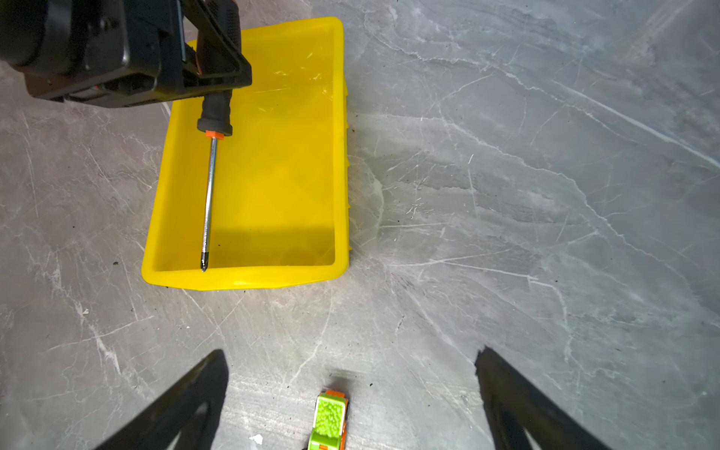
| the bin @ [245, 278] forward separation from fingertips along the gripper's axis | 10 cm |
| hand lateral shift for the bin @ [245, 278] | 9 cm left |
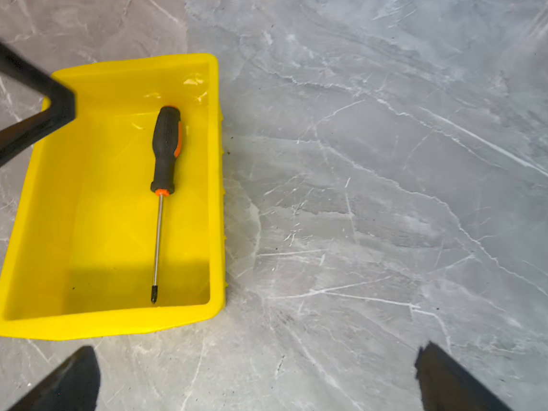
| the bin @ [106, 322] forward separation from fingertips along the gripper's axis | 11 cm |
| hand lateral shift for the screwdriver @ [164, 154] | 11 cm left |
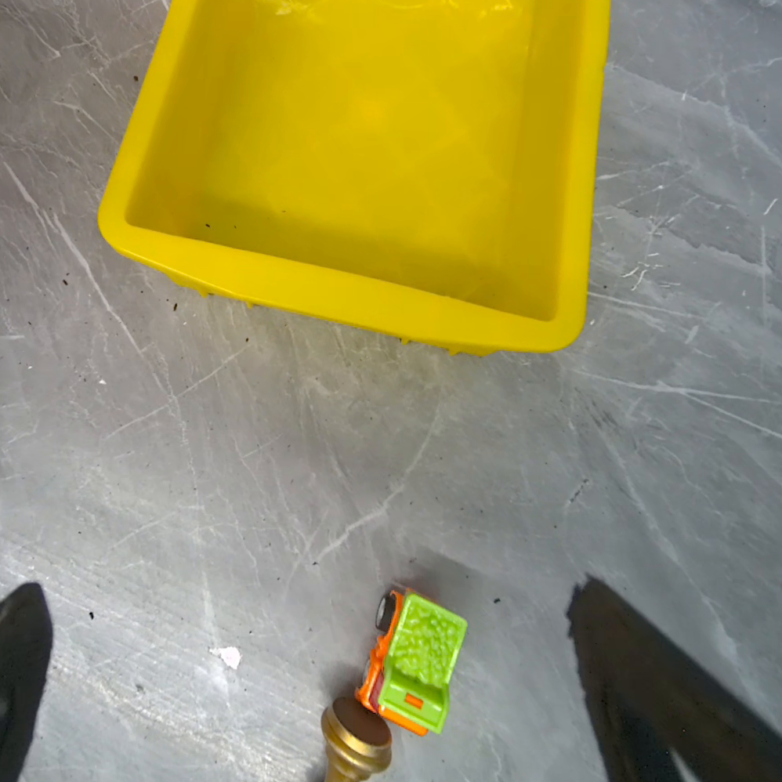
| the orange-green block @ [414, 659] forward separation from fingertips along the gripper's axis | 6 cm |
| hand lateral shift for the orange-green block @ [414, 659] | 4 cm right |
